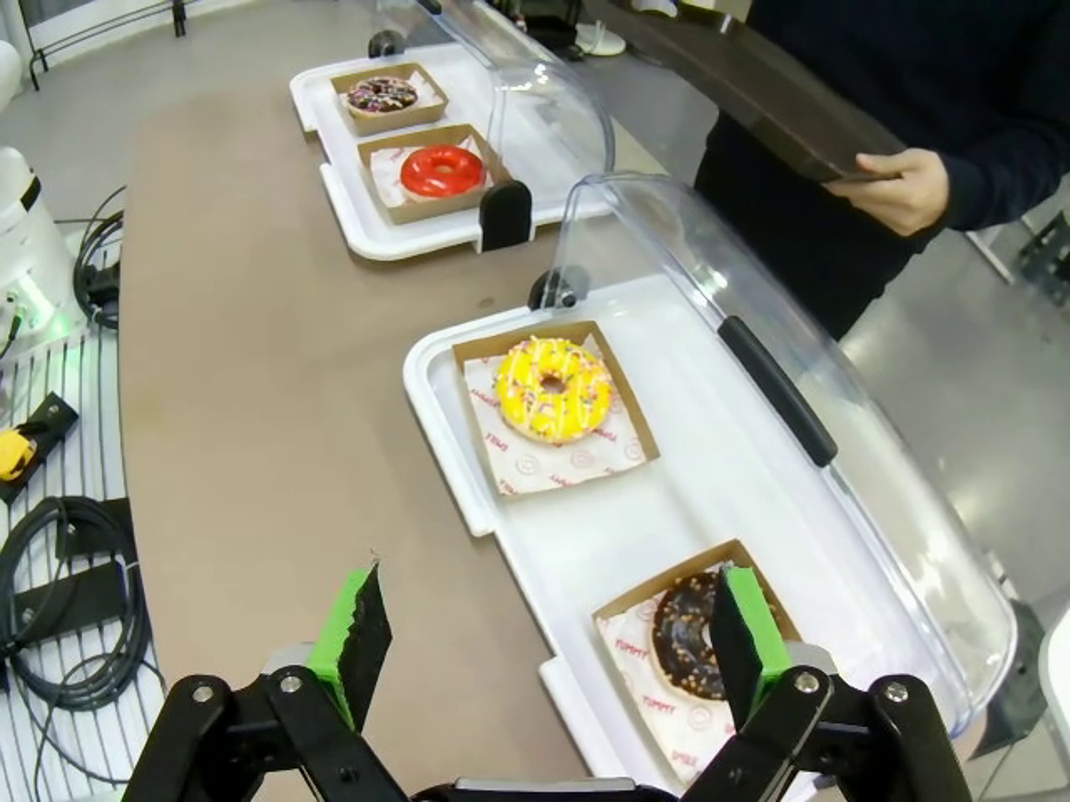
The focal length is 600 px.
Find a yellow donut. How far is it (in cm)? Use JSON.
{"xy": [547, 416], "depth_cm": 46.5}
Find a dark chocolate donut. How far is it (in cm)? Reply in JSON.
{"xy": [686, 610], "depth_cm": 38.4}
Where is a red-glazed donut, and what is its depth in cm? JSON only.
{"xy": [440, 171], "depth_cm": 61.3}
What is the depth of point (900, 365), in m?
1.880
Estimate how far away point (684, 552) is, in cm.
44.2
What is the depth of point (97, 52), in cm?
257.8
